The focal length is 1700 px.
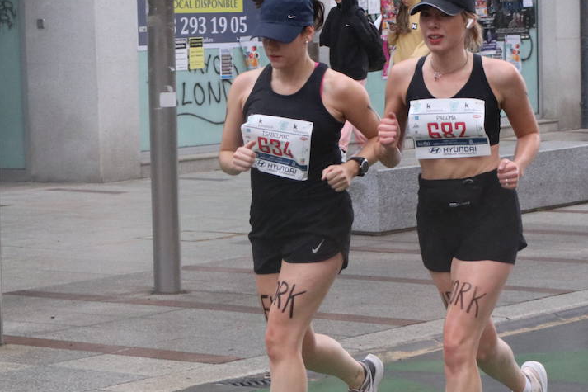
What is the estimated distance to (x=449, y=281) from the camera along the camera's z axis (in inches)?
235

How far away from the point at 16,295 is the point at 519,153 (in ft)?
17.3

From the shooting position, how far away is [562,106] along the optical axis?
24128 millimetres

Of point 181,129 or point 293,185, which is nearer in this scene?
point 293,185

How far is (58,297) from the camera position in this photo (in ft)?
34.5

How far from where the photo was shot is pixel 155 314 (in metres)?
9.80

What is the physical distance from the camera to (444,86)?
19.5ft

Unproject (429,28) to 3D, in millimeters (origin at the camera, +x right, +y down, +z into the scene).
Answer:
(467, -578, 5865)

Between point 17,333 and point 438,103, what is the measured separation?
404 centimetres

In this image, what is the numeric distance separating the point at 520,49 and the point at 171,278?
1410 cm

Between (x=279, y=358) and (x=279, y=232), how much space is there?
45 centimetres

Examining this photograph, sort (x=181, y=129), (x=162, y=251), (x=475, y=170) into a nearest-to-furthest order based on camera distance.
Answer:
(x=475, y=170)
(x=162, y=251)
(x=181, y=129)

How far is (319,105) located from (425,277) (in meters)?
5.17

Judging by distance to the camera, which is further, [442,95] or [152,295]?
[152,295]

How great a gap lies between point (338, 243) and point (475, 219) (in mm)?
509

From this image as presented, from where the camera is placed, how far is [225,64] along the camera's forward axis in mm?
19435

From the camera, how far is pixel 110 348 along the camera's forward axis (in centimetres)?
872

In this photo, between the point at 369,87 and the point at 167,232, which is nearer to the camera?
the point at 167,232

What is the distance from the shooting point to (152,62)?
1073 cm

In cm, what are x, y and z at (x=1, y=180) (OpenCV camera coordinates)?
(-319, -17, 1858)

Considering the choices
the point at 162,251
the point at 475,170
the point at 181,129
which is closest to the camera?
the point at 475,170

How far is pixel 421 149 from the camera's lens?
594 cm

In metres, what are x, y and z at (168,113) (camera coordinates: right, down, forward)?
(-0.78, -0.51, 10.62)
